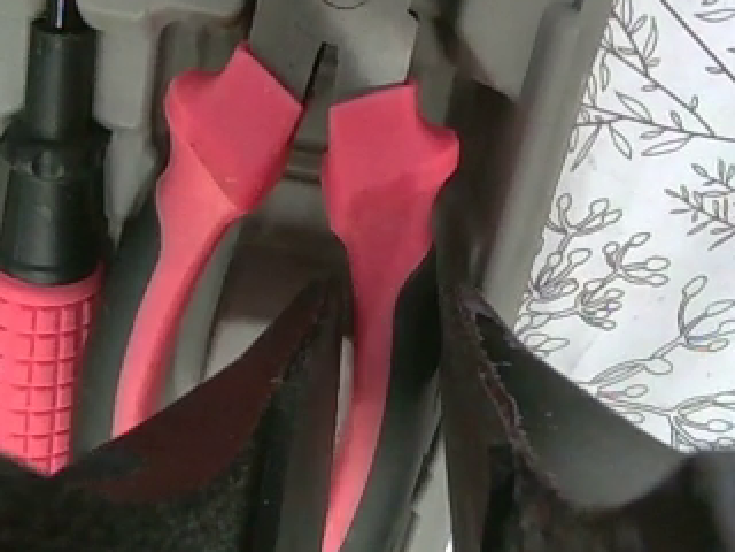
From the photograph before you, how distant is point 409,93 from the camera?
127mm

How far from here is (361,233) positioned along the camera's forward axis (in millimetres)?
133

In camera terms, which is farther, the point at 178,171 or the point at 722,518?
the point at 178,171

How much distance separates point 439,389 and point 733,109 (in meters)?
0.074

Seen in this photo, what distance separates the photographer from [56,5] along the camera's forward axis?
0.439 ft

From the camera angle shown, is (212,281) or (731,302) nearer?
(212,281)

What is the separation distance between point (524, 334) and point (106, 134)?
90mm

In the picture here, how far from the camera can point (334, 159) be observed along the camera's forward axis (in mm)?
131

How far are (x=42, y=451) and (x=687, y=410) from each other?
12.9 cm

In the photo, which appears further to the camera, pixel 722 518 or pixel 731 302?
pixel 731 302

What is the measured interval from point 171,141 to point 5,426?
0.063 metres

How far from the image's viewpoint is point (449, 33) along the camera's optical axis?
13.2 centimetres

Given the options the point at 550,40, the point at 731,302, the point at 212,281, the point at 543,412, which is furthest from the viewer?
the point at 731,302

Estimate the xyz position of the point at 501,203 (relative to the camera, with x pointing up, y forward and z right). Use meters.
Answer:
(0.012, 0.141, 0.021)

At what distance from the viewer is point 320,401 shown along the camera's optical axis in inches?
5.18

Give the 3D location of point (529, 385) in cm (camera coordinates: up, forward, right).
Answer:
(-1.1, 9.7, 1.7)

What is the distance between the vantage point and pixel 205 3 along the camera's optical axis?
0.133 m

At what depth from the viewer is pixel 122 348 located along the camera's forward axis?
0.146 meters

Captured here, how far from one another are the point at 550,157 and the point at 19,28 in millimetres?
84

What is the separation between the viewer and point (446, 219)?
148mm

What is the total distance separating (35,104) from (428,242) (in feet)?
0.213

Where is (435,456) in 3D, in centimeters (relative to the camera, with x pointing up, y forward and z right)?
(-3.2, 16.5, 1.2)

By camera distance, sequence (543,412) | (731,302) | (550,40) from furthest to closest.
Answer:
1. (731,302)
2. (550,40)
3. (543,412)
